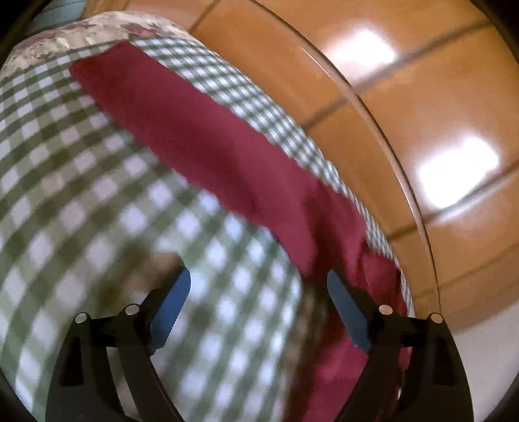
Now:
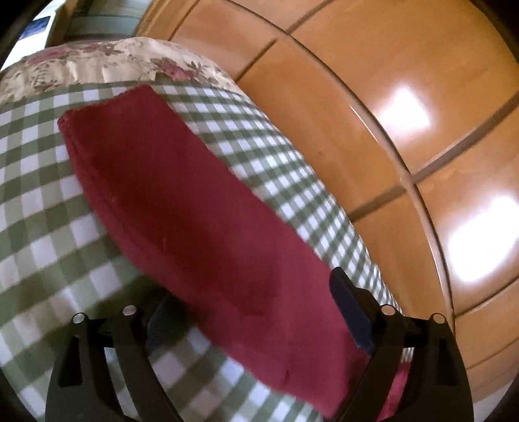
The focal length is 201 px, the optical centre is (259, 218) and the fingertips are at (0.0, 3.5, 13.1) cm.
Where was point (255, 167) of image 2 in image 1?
[211, 85]
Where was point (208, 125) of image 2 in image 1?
[172, 61]
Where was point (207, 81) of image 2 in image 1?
[166, 34]
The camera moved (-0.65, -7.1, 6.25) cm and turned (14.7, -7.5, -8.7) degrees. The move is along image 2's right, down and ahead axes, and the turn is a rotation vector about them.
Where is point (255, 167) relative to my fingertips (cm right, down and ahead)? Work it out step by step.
Same point in image 1: (211, 85)
Lens distortion: too large to triangulate
Depth ≈ 19.9 cm
Right of the camera = (x - centre x) * depth / focal length = (255 - 259) * 19.9 / 201 = -0.4 cm
Down from the camera = (y - centre y) * depth / focal length = (167 - 218) * 19.9 / 201 = -5.0 cm
From the fingertips = (right, down, depth) - fingertips = (-0.4, -5.0, 19.9) - (0.0, 3.5, 13.1) = (-0.4, -8.5, 6.8) cm
Between the fingers? no
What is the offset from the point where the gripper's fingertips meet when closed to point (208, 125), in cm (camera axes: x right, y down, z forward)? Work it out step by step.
Same point in image 1: (172, 61)
Lens distortion: too large to triangulate
Depth ≈ 18.0 cm
Right of the camera ≈ -5.1 cm
Down from the camera ≈ -9.3 cm
From the fingertips = (right, down, depth) - fingertips = (-5.1, -9.3, 18.0) - (0.0, 3.5, 13.1) = (-5.1, -12.8, 4.9) cm
Between the fingers? no
